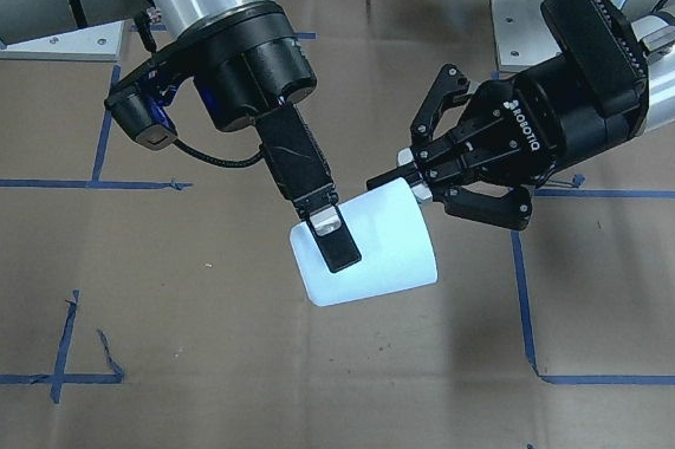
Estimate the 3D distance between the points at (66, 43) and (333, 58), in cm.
34.1
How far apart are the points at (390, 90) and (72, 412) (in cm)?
53.9
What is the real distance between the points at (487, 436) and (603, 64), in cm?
45.5
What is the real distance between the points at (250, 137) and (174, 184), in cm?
10.9
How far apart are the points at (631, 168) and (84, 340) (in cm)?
66.7
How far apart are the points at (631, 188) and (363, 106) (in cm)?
34.4
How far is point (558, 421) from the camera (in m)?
0.845
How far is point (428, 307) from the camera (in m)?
0.903
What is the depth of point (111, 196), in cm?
95.3
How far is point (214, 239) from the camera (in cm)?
93.5
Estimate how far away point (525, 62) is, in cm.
107.8
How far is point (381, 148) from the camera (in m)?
1.006
